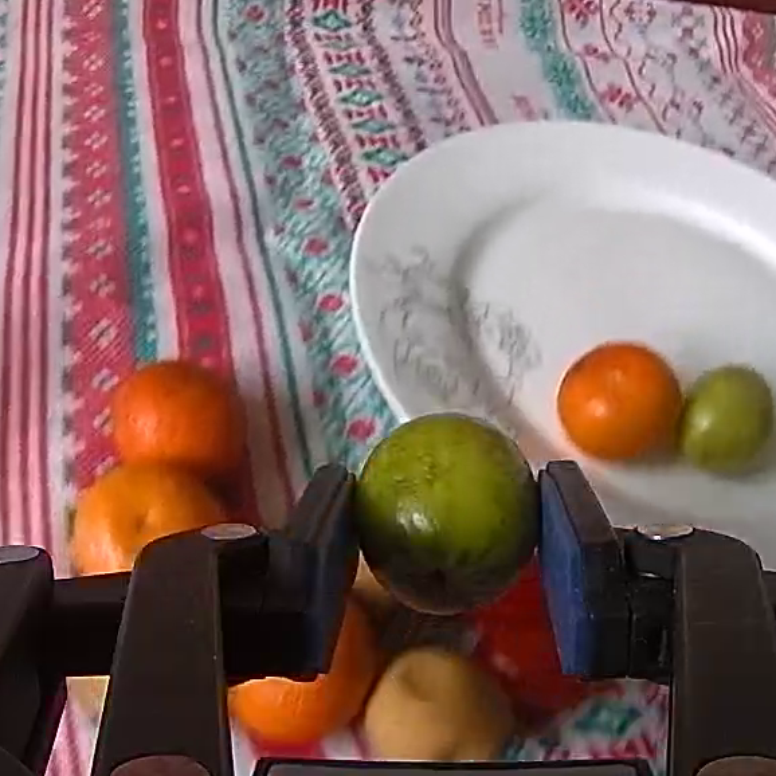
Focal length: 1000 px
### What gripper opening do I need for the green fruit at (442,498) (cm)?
Around 2.8 cm

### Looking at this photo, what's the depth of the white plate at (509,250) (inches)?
Around 12.4 in

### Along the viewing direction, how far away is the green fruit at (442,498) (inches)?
Around 5.5 in

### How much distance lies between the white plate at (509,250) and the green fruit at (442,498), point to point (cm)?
Around 18.0 cm

